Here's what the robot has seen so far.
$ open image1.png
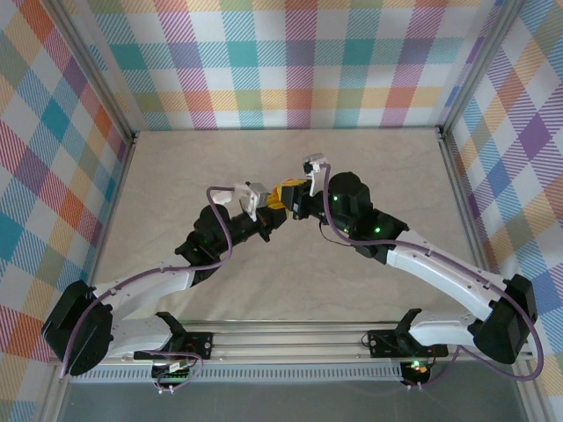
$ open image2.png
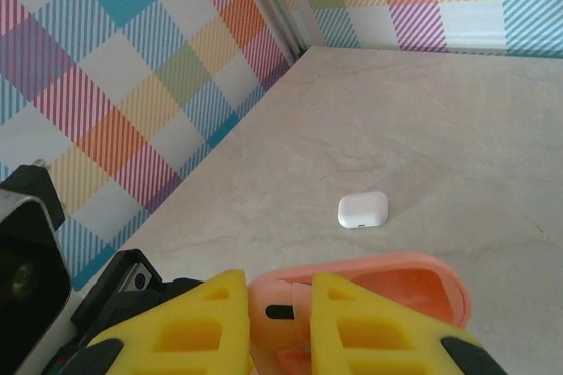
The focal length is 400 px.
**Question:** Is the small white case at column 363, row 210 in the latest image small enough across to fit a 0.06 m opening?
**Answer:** Yes

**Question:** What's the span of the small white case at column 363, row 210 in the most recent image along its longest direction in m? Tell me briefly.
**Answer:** About 0.060 m.

